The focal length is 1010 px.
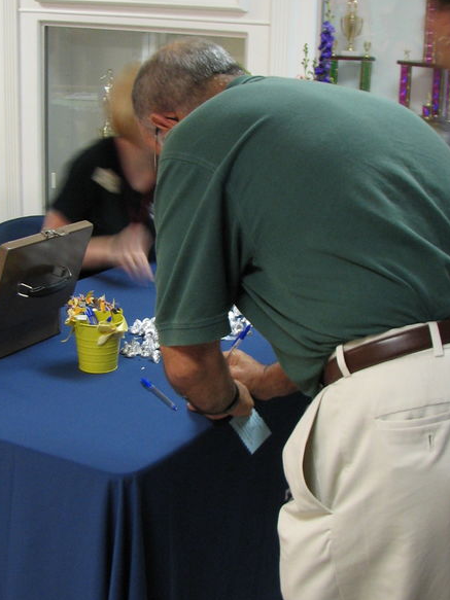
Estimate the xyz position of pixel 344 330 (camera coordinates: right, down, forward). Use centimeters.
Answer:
(18, 5, 152)

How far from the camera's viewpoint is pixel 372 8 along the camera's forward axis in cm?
411

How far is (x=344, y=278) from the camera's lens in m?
1.49

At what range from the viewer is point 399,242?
4.79 ft

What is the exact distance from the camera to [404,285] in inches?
58.4

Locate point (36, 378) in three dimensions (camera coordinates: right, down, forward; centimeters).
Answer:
(-39, 16, 209)

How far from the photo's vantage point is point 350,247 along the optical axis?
4.78 ft

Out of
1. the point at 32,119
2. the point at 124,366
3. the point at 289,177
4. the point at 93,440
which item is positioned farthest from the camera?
the point at 32,119

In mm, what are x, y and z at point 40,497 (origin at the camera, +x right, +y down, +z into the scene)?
(-319, 342, 1749)

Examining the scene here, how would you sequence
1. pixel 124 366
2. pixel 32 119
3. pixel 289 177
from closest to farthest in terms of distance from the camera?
pixel 289 177
pixel 124 366
pixel 32 119

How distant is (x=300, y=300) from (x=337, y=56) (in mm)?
2815

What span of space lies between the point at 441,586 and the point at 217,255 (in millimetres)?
598

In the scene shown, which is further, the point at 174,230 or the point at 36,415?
the point at 36,415

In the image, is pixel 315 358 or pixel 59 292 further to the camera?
pixel 59 292

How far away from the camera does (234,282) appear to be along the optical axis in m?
1.59

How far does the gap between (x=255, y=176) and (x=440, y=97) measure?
2706 millimetres

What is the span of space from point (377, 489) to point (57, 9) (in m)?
3.59

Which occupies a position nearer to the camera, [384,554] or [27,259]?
[384,554]

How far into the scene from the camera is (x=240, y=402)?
1870 mm

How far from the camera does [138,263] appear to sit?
282 centimetres

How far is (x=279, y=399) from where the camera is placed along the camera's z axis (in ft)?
7.37

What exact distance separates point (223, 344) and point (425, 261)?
95cm

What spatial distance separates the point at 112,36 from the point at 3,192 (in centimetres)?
95
